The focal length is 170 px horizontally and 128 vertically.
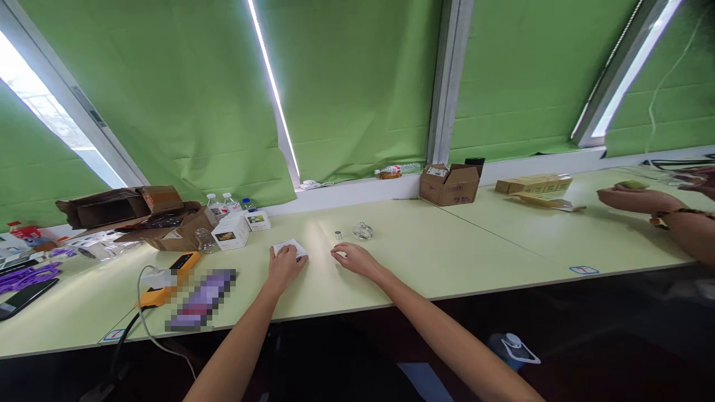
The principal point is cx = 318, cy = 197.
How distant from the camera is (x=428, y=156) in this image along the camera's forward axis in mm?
877

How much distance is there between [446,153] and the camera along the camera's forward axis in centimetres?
84.2

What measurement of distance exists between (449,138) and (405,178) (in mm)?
313

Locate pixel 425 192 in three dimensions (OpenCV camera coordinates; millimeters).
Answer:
(493, -28, 802)

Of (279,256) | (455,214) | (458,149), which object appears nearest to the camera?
(279,256)

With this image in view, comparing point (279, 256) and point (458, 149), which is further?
point (458, 149)

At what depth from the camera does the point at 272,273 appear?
0.41m

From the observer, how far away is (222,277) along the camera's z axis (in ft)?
1.50

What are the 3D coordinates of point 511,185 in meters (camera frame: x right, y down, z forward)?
(0.843, -0.066, 0.760)

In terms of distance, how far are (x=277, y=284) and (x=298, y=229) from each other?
0.33 meters

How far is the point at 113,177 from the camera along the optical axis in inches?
31.85

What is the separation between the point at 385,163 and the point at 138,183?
1207 mm

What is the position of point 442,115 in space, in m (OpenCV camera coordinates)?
(0.529, -0.464, 0.744)

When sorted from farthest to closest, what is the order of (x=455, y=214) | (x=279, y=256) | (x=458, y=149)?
(x=458, y=149) → (x=455, y=214) → (x=279, y=256)

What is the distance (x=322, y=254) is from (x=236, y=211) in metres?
0.47

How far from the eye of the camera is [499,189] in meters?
0.79

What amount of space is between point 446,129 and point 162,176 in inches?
50.92

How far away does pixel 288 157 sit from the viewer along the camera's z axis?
79.9cm

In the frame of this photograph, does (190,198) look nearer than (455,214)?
No

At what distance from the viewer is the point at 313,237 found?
630mm

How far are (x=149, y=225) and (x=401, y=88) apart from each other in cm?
118.5

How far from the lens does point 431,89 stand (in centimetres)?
72.6
